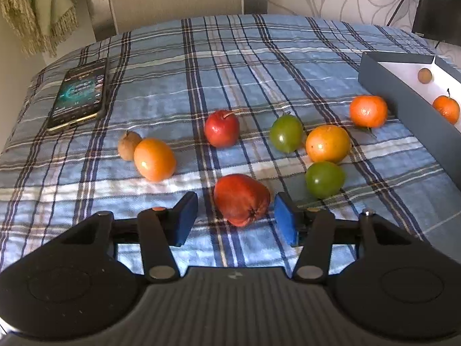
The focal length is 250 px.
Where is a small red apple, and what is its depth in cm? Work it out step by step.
Location: (221, 128)
Endpoints: (221, 110), (221, 148)
Apparent size = 148 - 110 = 38 px
Actual size ≈ 3.1 cm
Depth = focal length * actual size / apparent size = 250 * 3.1 / 38 = 20.4 cm
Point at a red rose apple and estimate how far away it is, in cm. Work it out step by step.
Location: (241, 199)
Endpoints: (229, 174), (254, 220)
Apparent size = sqrt((254 - 229)^2 + (220 - 174)^2) = 52 px
Actual size ≈ 3.2 cm
Depth = focal length * actual size / apparent size = 250 * 3.2 / 52 = 15.4 cm
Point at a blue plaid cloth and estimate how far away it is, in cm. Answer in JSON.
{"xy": [254, 63], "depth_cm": 32.5}
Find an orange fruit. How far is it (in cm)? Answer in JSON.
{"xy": [154, 159], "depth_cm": 17.3}
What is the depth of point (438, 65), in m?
0.29
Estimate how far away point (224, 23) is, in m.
0.40
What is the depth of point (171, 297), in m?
0.05
